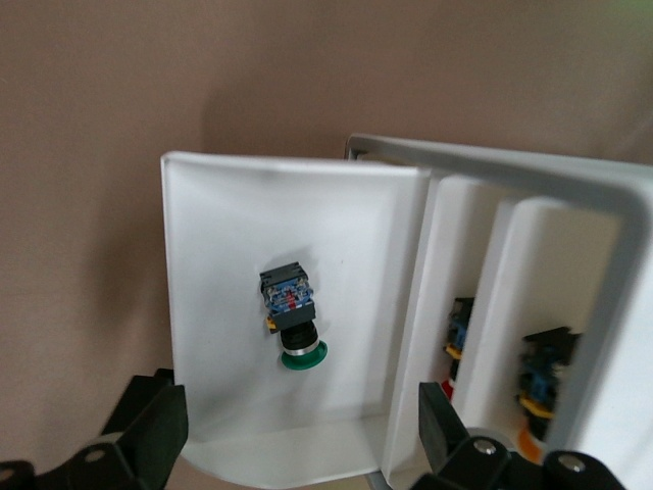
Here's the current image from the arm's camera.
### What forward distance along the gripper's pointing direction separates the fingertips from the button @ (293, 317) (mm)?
144

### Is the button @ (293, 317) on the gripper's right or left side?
left

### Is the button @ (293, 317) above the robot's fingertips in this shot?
yes

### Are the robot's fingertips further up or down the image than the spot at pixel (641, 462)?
up

